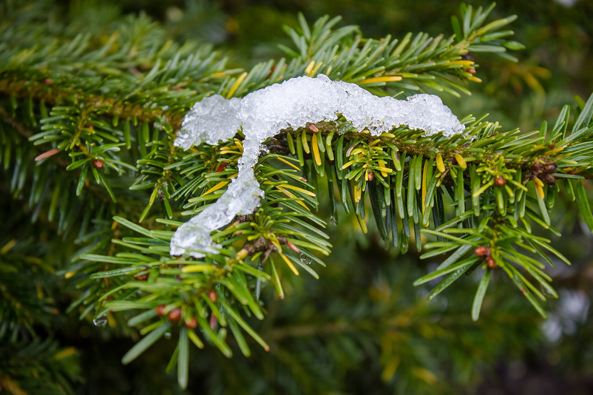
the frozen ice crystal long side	5.1 inches
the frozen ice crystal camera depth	7.2 inches
